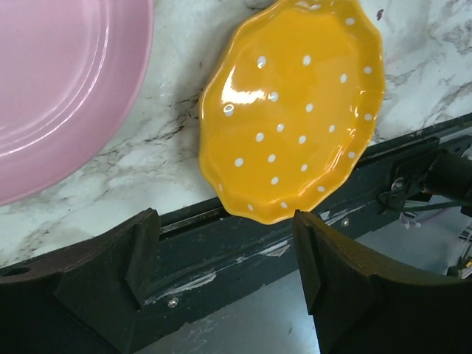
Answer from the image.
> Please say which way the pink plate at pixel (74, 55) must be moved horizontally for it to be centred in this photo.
Right
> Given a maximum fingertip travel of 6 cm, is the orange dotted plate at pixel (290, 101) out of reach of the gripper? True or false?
True
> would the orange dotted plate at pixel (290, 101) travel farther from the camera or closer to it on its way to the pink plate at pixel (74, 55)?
Closer
